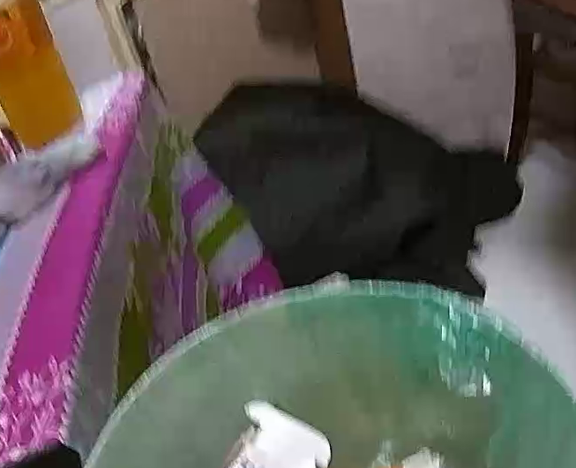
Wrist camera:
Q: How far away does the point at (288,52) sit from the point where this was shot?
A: Somewhere near 67.7 in.
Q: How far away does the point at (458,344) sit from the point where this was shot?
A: Somewhere near 9.7 in.
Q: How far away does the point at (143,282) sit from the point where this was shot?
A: Somewhere near 19.6 in.
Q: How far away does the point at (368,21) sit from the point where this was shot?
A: Somewhere near 56.3 in.
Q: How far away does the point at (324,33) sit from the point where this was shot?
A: Somewhere near 59.7 in.
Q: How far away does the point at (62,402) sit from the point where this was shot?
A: Somewhere near 11.3 in.
